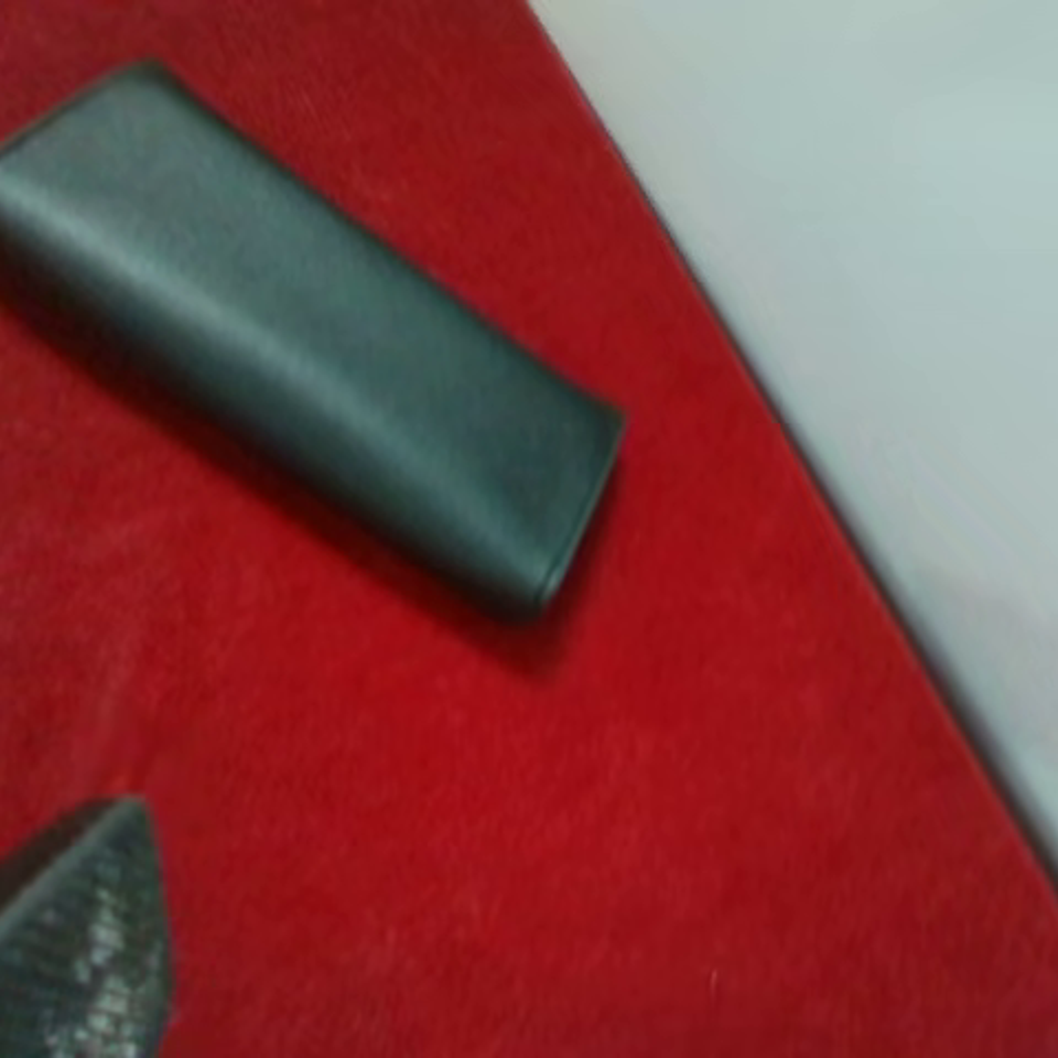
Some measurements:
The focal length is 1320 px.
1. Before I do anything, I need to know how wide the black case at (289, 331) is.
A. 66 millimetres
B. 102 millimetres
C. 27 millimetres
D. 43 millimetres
A
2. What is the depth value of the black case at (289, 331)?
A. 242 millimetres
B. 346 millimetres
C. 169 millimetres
B
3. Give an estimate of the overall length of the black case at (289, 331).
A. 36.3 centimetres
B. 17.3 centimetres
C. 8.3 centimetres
B
